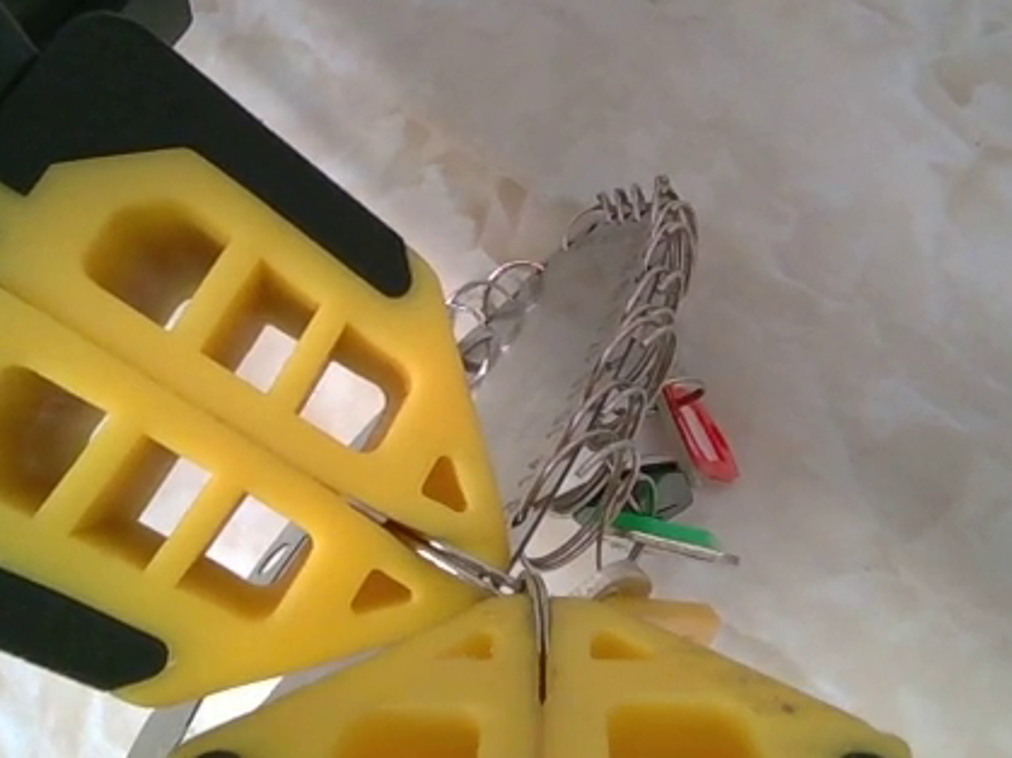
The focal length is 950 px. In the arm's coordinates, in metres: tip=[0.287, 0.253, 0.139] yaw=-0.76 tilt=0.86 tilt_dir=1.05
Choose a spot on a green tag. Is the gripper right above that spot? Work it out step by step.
Green tag: pixel (667, 534)
Spot straight below the gripper: (698, 655)
Offset right in the picture ~ -0.004 m
Offset up in the picture ~ 0.026 m
Picture right, in the arm's axes = (cos(yaw), sin(yaw)) = (cos(-0.76), sin(-0.76)) = (0.725, -0.689)
Picture up, in the arm's axes = (-sin(yaw), cos(yaw)) = (0.689, 0.725)
Move = offset right * picture right + offset up * picture up = -0.004 * (0.725, -0.689) + 0.026 * (0.689, 0.725) = (0.015, 0.022) m
Goal = tip + move = (0.287, 0.253) + (0.015, 0.022) = (0.302, 0.275) m
Length of the move = sqrt(0.015**2 + 0.022**2) = 0.027 m
Lined up (within 0.02 m)? 0.027 >= 0.02, so no
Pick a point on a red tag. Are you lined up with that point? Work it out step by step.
Red tag: pixel (699, 426)
Spot straight below the gripper: (698, 655)
Offset right in the picture ~ 0.004 m
Offset up in the picture ~ 0.051 m
Picture right, in the arm's axes = (cos(yaw), sin(yaw)) = (cos(-0.76), sin(-0.76)) = (0.725, -0.689)
Picture up, in the arm's axes = (-sin(yaw), cos(yaw)) = (0.689, 0.725)
Move = offset right * picture right + offset up * picture up = 0.004 * (0.725, -0.689) + 0.051 * (0.689, 0.725) = (0.038, 0.034) m
Goal = tip + move = (0.287, 0.253) + (0.038, 0.034) = (0.325, 0.287) m
Length of the move = sqrt(0.038**2 + 0.034**2) = 0.051 m
Lined up (within 0.02 m)? 0.051 >= 0.02, so no
